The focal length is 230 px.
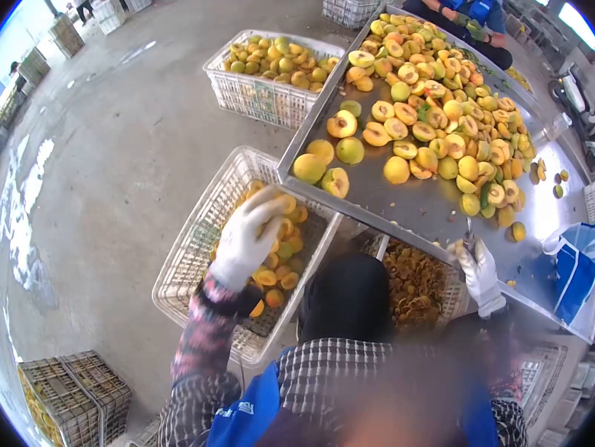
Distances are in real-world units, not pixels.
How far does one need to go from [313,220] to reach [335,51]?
0.748 metres

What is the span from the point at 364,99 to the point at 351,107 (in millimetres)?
119

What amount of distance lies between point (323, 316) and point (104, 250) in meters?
1.005

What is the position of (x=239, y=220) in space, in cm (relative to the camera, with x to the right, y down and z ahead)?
(-8.5, -0.4, 33.2)

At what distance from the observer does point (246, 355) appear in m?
0.523

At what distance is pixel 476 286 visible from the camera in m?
0.282

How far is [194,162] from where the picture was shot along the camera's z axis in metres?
0.918

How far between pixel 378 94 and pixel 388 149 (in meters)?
0.210

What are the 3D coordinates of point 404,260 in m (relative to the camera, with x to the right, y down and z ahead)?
(0.365, 0.127, 0.714)

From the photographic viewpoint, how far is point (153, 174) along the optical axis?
89.6 centimetres

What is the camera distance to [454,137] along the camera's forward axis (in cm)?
44.2

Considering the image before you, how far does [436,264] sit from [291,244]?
54.7cm

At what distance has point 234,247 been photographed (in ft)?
1.067

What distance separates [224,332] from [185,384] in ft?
0.368

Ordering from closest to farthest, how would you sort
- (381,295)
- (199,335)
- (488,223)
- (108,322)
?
(199,335)
(381,295)
(488,223)
(108,322)

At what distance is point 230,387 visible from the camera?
0.853 feet

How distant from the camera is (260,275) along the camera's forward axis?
2.287 feet

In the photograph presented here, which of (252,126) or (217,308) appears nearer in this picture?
(217,308)

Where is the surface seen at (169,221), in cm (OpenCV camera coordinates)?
(-52.8, -0.8, 84.0)

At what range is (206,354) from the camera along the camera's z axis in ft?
1.007

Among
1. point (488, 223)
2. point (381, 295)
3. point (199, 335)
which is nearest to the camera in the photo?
point (199, 335)

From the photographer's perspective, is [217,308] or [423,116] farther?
[423,116]

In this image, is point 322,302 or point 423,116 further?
point 423,116
